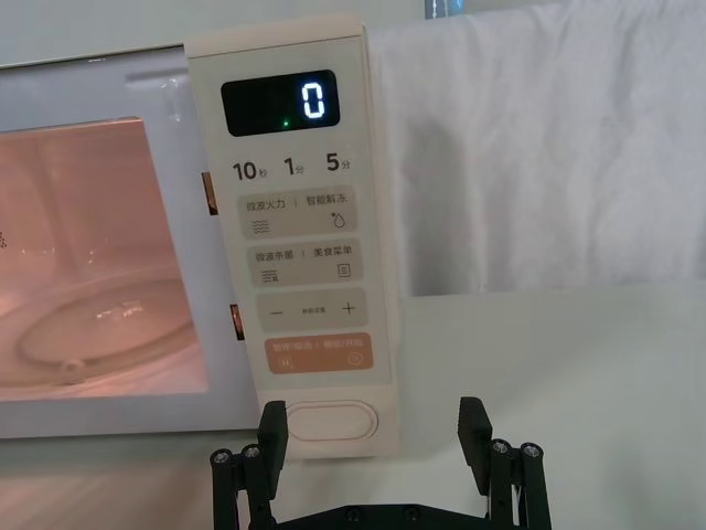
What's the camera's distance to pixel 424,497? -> Pixel 424,497 sits about 24.9 centimeters away.
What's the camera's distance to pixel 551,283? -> Pixel 551,283 sits about 57.5 centimeters away.
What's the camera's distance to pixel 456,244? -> Pixel 456,244 sits about 56.6 centimeters away.
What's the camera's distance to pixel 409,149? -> Pixel 409,149 sits about 53.0 centimeters away.
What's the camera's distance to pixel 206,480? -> Pixel 206,480 sits about 27.4 centimeters away.
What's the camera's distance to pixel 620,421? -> Pixel 620,421 sits about 29.0 centimeters away.
